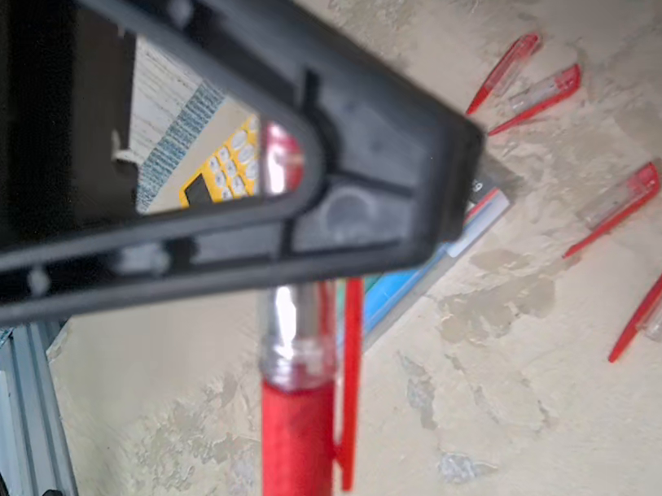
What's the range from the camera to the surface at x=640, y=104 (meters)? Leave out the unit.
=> 0.277
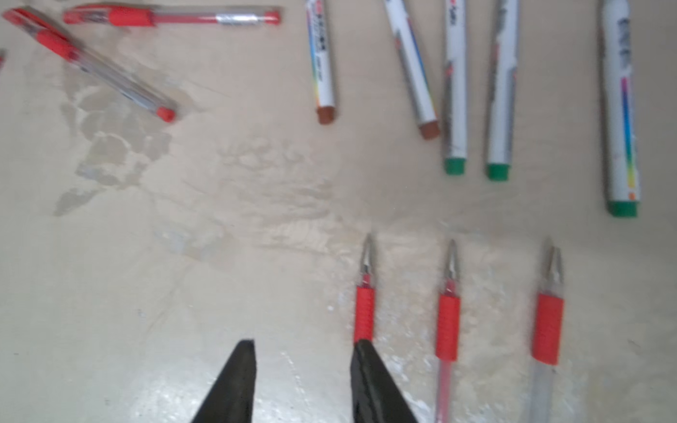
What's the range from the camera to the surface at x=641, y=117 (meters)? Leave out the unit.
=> 0.182
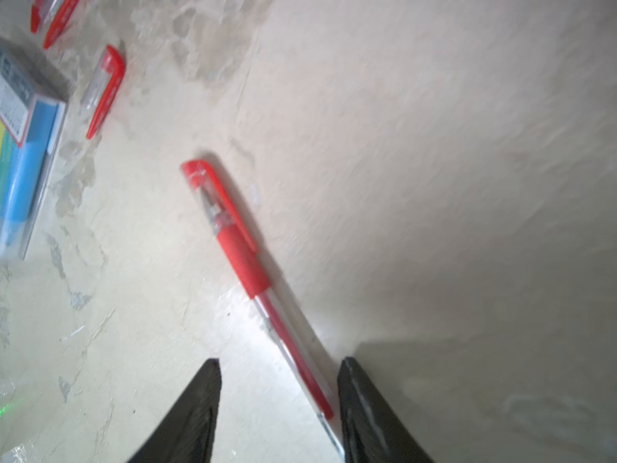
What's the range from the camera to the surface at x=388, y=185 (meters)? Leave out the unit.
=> 0.093
